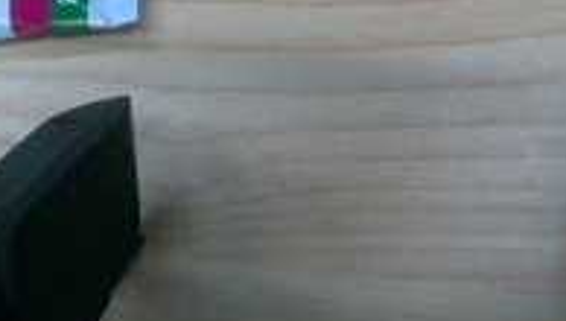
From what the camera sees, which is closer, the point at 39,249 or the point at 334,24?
the point at 39,249

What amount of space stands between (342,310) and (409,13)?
0.057 metres

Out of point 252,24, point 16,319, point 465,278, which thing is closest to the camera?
point 16,319

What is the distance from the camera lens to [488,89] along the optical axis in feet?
0.366

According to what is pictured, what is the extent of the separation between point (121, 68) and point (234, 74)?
2.1cm

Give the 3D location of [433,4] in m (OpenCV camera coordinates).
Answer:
(0.029, -0.030, 0.119)

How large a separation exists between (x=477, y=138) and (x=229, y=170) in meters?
0.043

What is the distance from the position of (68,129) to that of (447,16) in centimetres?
7.4

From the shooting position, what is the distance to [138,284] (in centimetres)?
10.2

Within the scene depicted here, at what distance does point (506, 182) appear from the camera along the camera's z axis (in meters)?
0.105

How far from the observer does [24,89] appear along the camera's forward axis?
117mm

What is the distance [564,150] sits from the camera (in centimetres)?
10.6

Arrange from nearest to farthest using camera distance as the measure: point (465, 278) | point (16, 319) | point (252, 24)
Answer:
point (16, 319)
point (465, 278)
point (252, 24)

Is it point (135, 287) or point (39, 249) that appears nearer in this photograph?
point (39, 249)

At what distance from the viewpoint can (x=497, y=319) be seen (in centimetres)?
9.7

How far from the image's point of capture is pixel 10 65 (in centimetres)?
11.9

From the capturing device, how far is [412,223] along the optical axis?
0.103 m

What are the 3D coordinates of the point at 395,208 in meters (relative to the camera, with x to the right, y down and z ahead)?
(0.019, 0.008, 0.104)

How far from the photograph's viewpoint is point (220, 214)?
4.15 inches

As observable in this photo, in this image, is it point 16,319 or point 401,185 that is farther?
point 401,185

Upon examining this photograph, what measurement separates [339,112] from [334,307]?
1.32 inches

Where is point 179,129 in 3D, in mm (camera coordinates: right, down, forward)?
(-18, -6, 112)

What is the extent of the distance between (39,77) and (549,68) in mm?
94
